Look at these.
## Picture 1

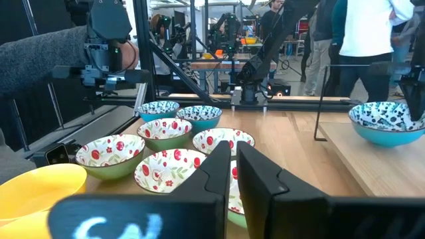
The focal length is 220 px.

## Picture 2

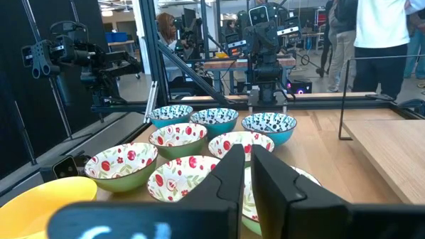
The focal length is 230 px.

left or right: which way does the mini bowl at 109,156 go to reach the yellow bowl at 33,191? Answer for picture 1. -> Left
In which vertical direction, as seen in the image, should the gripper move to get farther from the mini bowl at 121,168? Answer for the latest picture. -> Up
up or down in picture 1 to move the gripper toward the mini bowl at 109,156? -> Down
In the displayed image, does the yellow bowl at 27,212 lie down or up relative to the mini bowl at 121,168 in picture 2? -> Down
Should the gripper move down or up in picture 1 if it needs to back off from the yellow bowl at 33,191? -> Up
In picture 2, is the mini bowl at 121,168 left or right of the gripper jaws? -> Left
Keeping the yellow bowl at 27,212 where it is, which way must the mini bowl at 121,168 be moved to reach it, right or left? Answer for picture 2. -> Left
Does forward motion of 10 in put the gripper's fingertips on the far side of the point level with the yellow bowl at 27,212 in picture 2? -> Yes
